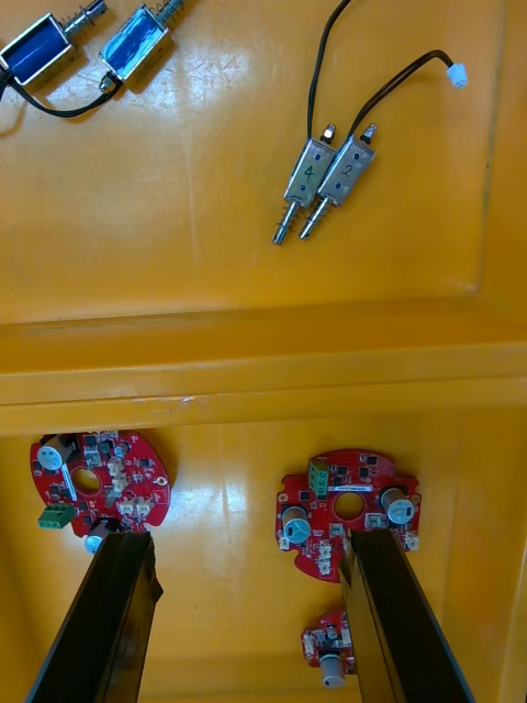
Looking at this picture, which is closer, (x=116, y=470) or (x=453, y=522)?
(x=116, y=470)

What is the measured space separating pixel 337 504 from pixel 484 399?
0.418ft

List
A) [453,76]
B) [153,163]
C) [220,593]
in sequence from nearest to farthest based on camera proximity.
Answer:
[453,76] → [153,163] → [220,593]

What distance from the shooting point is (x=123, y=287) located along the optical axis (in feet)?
0.768

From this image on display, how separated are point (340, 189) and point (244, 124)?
57 mm

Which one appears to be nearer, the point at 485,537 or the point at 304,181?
the point at 304,181

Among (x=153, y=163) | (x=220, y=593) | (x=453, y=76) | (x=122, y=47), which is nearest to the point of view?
(x=453, y=76)

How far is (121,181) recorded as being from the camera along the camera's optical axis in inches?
8.57

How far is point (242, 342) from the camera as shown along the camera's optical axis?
197 millimetres

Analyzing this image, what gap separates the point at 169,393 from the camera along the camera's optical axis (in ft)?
0.604

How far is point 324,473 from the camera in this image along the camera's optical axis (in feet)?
0.833

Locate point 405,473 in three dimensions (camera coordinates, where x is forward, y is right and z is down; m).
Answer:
(0.271, 0.096, 0.084)

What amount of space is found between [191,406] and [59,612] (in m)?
0.239

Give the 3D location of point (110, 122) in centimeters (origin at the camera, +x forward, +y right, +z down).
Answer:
(20.9, -7.0, -10.7)

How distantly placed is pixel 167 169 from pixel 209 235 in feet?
0.125

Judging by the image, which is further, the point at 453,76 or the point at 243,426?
the point at 243,426

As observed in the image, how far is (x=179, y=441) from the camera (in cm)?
26.3

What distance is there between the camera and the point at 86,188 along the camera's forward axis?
219mm

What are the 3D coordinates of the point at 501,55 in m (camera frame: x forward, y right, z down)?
(0.200, 0.116, -0.134)

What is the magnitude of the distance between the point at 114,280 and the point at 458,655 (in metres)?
0.332

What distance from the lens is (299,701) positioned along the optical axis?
0.328 metres

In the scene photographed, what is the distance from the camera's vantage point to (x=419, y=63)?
0.198 metres

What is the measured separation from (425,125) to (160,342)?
16.6 cm
